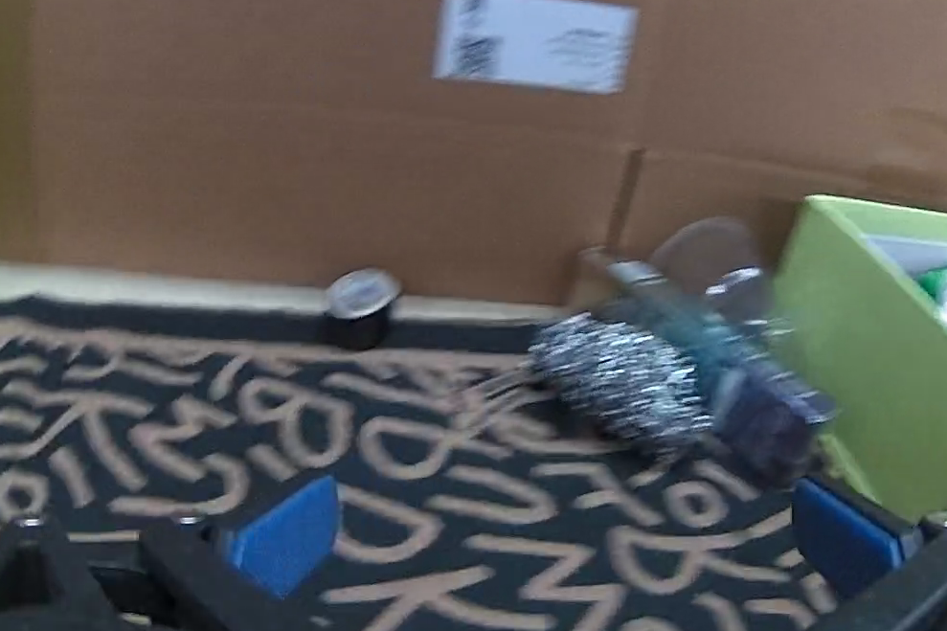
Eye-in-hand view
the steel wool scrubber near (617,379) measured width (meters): 0.045
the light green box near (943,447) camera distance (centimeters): 25.0
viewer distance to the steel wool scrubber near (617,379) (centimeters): 27.9
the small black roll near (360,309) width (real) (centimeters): 3.0
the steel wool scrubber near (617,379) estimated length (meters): 0.081
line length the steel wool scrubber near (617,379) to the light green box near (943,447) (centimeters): 13.6
